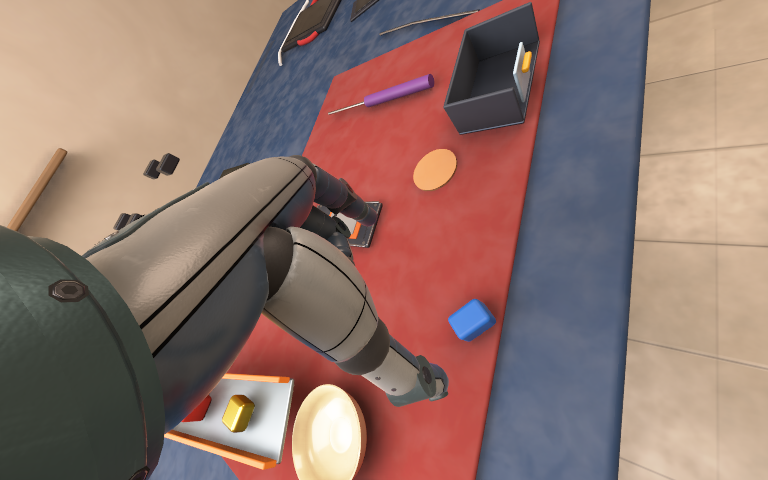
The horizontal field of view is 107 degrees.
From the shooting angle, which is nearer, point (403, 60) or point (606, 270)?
point (606, 270)

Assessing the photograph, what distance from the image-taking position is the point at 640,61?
1.069 ft

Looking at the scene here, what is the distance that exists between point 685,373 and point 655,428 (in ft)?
0.52

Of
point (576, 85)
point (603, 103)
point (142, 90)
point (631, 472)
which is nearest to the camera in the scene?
point (603, 103)

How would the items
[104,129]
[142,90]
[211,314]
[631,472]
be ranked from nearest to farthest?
[211,314], [631,472], [104,129], [142,90]

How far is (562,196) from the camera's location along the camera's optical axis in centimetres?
32.0

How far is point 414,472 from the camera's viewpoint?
296mm

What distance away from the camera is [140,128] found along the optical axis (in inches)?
58.67

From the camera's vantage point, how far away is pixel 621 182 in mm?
292

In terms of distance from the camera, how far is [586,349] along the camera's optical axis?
0.26m

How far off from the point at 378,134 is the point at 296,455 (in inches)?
20.13

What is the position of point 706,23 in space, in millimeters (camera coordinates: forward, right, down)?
(990, 1107, -743)

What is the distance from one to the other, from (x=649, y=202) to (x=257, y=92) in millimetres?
1415

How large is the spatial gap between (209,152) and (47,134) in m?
0.64

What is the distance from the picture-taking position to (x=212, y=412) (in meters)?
0.43

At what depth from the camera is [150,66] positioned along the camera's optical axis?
1506mm

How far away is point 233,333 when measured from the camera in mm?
62

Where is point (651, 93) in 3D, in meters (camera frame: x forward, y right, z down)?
(1.010, 0.936, -0.513)

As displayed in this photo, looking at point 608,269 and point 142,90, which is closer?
point 608,269

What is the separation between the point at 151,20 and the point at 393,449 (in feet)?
7.15

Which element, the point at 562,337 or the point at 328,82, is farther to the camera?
the point at 328,82

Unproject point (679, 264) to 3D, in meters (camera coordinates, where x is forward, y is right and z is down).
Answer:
(0.806, 0.826, 0.068)

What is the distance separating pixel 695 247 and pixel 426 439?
3.208ft
